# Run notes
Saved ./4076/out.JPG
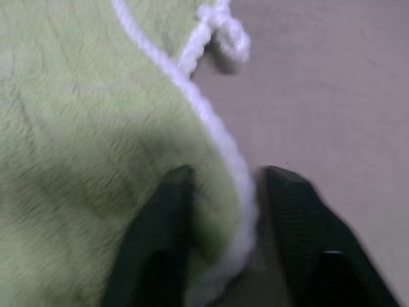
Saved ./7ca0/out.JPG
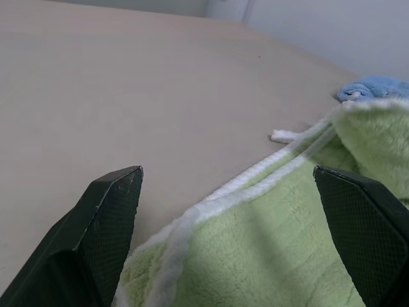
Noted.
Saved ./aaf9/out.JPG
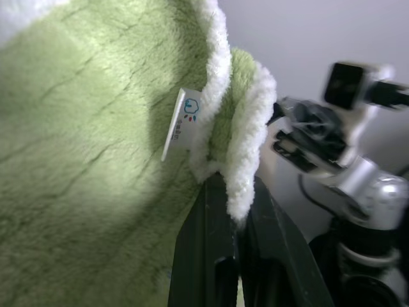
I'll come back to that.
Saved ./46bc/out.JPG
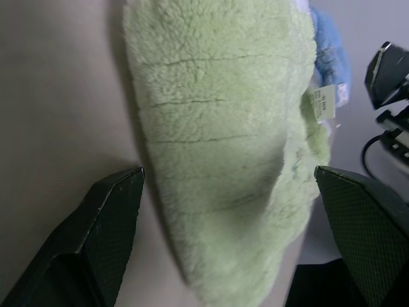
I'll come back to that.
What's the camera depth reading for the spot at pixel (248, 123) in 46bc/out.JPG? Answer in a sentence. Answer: The spot at pixel (248, 123) in 46bc/out.JPG sits about 8.7 centimeters away.
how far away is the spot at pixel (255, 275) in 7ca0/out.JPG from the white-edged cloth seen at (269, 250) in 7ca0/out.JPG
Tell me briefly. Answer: roughly 2.0 centimeters
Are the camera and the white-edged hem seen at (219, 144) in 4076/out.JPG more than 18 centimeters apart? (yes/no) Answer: no
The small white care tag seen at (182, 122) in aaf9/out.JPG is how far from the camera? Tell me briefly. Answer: Roughly 9.5 centimeters from the viewpoint.
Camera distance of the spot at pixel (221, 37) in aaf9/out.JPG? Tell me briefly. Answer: 8.4 centimeters or so.
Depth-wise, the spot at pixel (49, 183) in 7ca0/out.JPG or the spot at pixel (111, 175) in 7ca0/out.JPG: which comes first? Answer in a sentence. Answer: That would be the spot at pixel (111, 175) in 7ca0/out.JPG.
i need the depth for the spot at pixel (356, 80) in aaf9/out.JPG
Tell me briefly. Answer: Close to 22.0 centimeters.
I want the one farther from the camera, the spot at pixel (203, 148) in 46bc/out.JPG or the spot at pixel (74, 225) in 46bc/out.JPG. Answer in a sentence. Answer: The spot at pixel (203, 148) in 46bc/out.JPG is further.
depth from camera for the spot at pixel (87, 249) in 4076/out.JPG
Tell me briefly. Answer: Roughly 7.9 centimeters from the viewpoint.
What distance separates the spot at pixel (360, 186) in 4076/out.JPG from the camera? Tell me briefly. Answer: Close to 10.4 centimeters.
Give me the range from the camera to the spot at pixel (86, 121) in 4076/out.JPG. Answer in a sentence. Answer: The camera is 9.4 centimeters from the spot at pixel (86, 121) in 4076/out.JPG.
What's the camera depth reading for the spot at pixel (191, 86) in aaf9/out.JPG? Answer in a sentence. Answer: It's 9.7 centimeters away.
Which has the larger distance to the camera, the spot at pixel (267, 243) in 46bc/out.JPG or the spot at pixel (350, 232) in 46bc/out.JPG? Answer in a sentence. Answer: The spot at pixel (267, 243) in 46bc/out.JPG is deeper.
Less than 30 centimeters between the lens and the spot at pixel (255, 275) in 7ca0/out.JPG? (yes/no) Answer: yes
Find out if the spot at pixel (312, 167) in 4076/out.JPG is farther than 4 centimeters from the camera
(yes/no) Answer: yes
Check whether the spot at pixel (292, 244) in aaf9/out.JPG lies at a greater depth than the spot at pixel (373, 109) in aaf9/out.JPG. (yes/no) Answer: no
